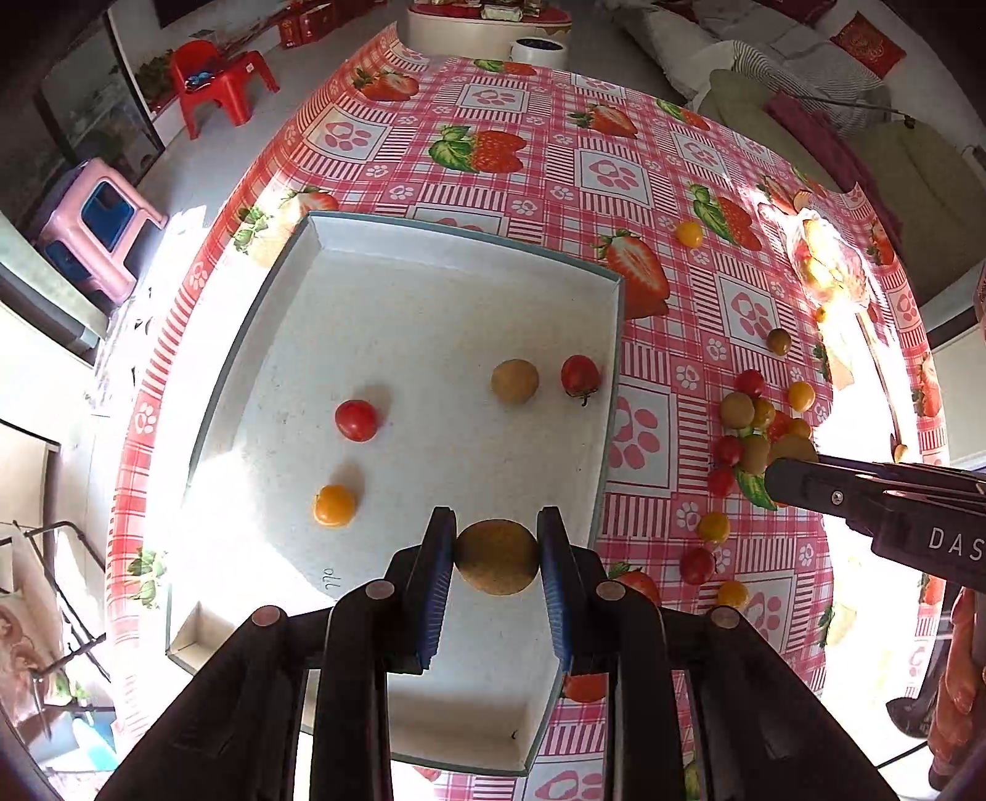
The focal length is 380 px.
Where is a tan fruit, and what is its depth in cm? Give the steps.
Location: (515, 382)
Edge pixels: (490, 382), (539, 382)
Apparent size = 539 - 490 = 49 px
Actual size ≈ 2.6 cm
Distance = focal length × actual size / apparent size = 380 × 2.6 / 49 = 20.2 cm
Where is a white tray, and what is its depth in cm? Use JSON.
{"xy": [431, 240], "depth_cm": 21.3}
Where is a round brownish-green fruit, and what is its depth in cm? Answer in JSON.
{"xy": [497, 557], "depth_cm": 10.4}
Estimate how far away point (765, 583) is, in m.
0.20
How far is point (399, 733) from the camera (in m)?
0.15
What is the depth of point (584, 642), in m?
0.06
